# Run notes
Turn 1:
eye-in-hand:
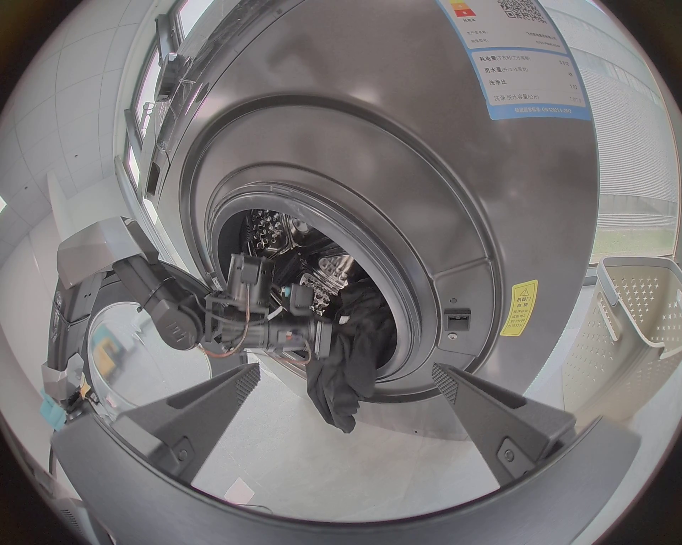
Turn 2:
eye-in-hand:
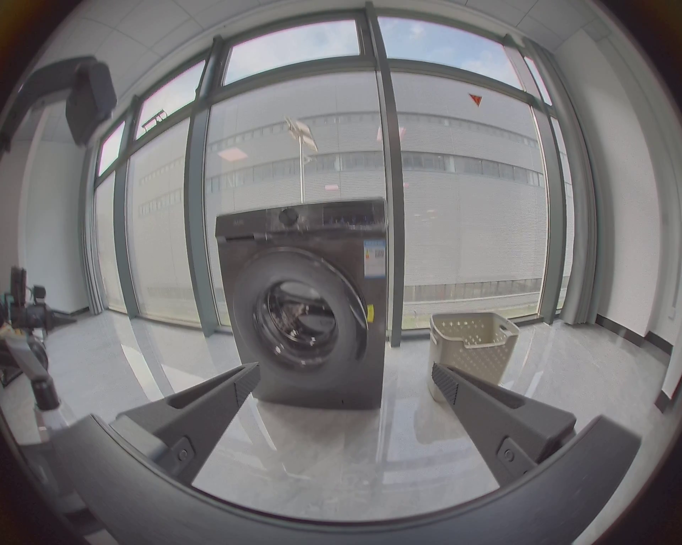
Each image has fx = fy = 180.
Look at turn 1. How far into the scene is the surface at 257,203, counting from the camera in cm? Somewhere near 15.1 centimeters.
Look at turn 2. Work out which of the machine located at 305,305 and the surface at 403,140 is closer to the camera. The closer one is the machine located at 305,305.
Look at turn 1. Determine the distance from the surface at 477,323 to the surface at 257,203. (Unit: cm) About 21.1 centimeters, straight-line.
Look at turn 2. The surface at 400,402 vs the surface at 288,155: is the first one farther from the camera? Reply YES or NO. NO
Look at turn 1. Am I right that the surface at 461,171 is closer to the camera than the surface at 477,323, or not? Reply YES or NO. YES
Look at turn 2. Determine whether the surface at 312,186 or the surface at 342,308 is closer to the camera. It's the surface at 342,308.
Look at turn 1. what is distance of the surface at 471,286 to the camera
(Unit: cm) Maybe 11.2 centimeters.
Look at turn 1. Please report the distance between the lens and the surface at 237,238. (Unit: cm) Maybe 26.5 centimeters.
